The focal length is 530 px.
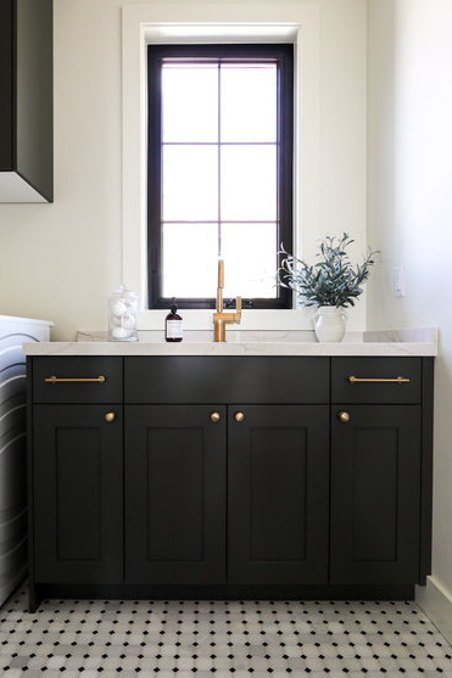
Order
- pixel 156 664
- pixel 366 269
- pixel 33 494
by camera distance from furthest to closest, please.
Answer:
pixel 366 269 → pixel 33 494 → pixel 156 664

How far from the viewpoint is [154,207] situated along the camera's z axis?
2.35 meters

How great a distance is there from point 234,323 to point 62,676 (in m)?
1.29

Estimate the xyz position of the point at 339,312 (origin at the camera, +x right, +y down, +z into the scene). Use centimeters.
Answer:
(42, -10, 198)

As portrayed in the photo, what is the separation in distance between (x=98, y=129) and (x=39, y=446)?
1.35 m

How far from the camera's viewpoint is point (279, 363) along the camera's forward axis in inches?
65.6

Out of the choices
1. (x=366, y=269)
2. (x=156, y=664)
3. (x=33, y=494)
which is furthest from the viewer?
(x=366, y=269)

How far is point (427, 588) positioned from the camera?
1.65 m

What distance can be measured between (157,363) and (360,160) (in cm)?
129

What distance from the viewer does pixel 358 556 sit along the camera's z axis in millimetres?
1651

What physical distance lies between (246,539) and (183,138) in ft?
5.62

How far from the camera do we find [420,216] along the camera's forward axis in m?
1.75

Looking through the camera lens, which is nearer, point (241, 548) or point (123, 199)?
point (241, 548)

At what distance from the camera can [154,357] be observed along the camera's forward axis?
165 centimetres

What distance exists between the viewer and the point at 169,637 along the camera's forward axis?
1.49 meters

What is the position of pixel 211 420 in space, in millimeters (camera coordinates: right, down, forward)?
(-47, 259, 1655)

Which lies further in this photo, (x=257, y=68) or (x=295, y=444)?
(x=257, y=68)

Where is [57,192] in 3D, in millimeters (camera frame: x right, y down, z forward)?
(-709, -614, 2216)

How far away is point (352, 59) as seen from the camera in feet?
7.44

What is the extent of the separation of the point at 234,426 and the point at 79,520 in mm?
573

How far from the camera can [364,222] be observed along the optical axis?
7.42ft

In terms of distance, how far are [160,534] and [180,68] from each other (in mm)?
1960
